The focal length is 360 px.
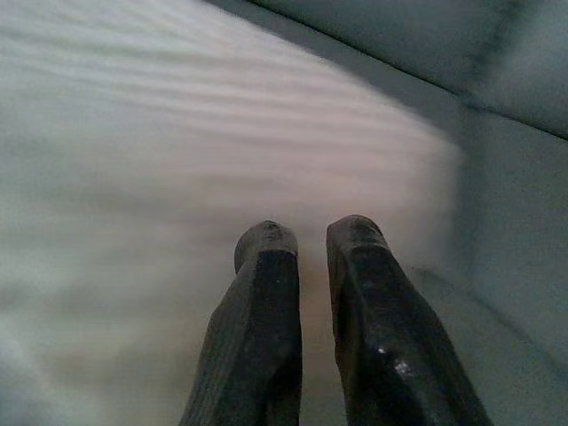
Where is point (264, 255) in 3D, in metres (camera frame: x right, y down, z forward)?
(-0.004, 0.009, 0.072)

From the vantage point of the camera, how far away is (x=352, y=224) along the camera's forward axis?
89 millimetres

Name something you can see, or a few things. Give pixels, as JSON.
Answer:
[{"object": "pillow", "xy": [177, 134]}]

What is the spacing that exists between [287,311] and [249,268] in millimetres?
13

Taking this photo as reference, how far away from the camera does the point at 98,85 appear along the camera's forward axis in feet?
0.579

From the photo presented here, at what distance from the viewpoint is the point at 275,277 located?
0.217 feet

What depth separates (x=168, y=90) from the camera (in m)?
0.185

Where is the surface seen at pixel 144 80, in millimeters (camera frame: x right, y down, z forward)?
(-73, -67, 187)

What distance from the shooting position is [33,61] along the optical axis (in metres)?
0.179

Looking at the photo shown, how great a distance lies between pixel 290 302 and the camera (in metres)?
0.062

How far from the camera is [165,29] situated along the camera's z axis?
8.89 inches

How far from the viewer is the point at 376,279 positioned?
0.065 metres

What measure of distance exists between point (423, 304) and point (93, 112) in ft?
0.518
